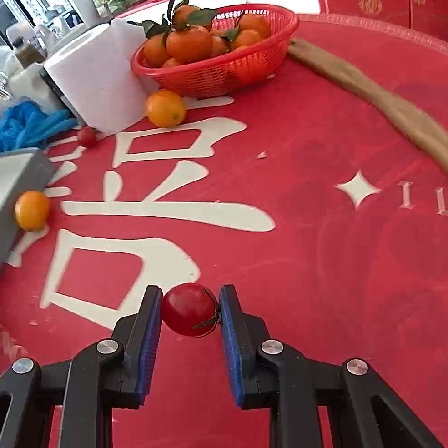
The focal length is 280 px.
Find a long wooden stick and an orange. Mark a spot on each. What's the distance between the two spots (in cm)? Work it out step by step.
Long wooden stick: pixel (409, 118), depth ≈ 13.0 cm
Orange: pixel (166, 110), depth ≈ 19.6 cm
Gap across the image ≈ 15.8 cm
Depth gap = 19.6 - 13.0 = 6.6 cm
Distance = sqrt(gap across the image^2 + depth gap^2) = sqrt(15.8^2 + 6.6^2) = 17.1 cm
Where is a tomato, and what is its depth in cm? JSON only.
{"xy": [188, 307], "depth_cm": 10.1}
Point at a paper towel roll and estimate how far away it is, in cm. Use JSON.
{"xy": [90, 69], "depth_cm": 19.0}
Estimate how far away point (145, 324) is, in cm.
8.5
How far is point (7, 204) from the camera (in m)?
0.203
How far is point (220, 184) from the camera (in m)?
0.166
